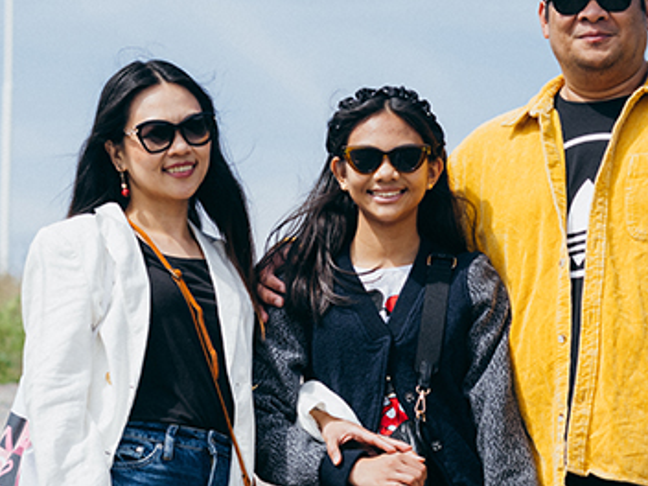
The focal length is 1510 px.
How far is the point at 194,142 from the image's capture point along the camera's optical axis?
11.2ft

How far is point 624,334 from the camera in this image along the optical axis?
322 cm

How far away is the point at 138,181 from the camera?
343 centimetres

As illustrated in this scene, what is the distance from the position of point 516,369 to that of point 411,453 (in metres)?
0.34

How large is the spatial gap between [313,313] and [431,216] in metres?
0.35

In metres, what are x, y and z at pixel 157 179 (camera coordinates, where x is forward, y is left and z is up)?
(3.39, 0.37, 0.14)

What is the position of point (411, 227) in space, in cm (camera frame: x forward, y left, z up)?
(338, -20, 4)

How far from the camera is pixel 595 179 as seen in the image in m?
3.32

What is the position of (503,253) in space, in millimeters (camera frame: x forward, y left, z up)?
(3383, -406, -23)

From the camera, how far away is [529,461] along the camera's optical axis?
10.4 ft

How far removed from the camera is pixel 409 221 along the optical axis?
133 inches

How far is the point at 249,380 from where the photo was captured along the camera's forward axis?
3.29 metres

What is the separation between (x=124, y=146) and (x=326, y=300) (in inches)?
23.5

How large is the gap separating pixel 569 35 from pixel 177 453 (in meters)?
1.26

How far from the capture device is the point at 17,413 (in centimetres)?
333

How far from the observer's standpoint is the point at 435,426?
3191 mm

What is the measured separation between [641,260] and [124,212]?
46.2 inches

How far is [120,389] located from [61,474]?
21 centimetres
